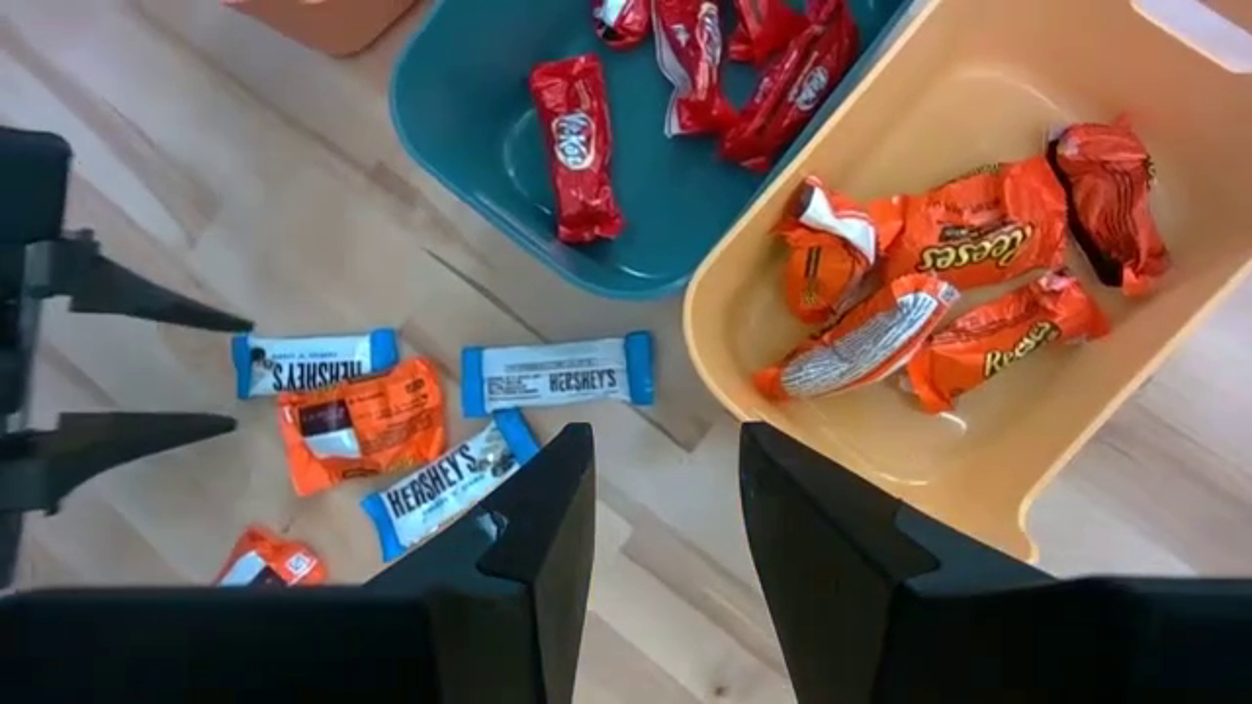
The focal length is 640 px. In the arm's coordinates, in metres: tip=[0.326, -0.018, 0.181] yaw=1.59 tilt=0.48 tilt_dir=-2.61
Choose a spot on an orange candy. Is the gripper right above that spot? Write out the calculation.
Orange candy: pixel (1045, 313)
Where the gripper would land: (747, 411)
Error right in the image ≈ 0.117 m
Error up in the image ≈ 0.041 m
Image right, in the arm's axes = (cos(yaw), sin(yaw)) = (cos(1.59), sin(1.59)) = (-0.019, 1.000)
Image up, in the arm's axes = (-sin(yaw), cos(yaw)) = (-1.000, -0.019)
Move = error right · image right + error up · image up = 0.117 · (-0.019, 1.000) + 0.041 · (-1.000, -0.019) = (-0.043, 0.116) m
Target = tip + move = (0.326, -0.018) + (-0.043, 0.116) = (0.283, 0.098) m
Length of the move = √((-0.043)² + 0.116²) = 0.124 m
Lined up (within 0.02 m)? 0.124 ≥ 0.02, so no
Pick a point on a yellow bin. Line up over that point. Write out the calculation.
Yellow bin: pixel (1002, 69)
Where the gripper would land: (747, 411)
Error right in the image ≈ 0.109 m
Error up in the image ≈ 0.147 m
Image right, in the arm's axes = (cos(yaw), sin(yaw)) = (cos(1.59), sin(1.59)) = (-0.019, 1.000)
Image up, in the arm's axes = (-sin(yaw), cos(yaw)) = (-1.000, -0.019)
Move = error right · image right + error up · image up = 0.109 · (-0.019, 1.000) + 0.147 · (-1.000, -0.019) = (-0.149, 0.106) m
Target = tip + move = (0.326, -0.018) + (-0.149, 0.106) = (0.177, 0.088) m
Length of the move = √((-0.149)² + 0.106²) = 0.183 m
Already lined up (within 0.02 m)? 0.183 ≥ 0.02, so no
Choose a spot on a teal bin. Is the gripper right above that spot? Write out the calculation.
Teal bin: pixel (462, 108)
Where the gripper would land: (747, 411)
Error right in the image ≈ -0.118 m
Error up in the image ≈ 0.132 m
Image right, in the arm's axes = (cos(yaw), sin(yaw)) = (cos(1.59), sin(1.59)) = (-0.019, 1.000)
Image up, in the arm's axes = (-sin(yaw), cos(yaw)) = (-1.000, -0.019)
Move = error right · image right + error up · image up = -0.118 · (-0.019, 1.000) + 0.132 · (-1.000, -0.019) = (-0.130, -0.121) m
Target = tip + move = (0.326, -0.018) + (-0.130, -0.121) = (0.196, -0.139) m
Length of the move = √((-0.130)² + (-0.121)²) = 0.178 m
Lined up (within 0.02 m)? 0.178 ≥ 0.02, so no
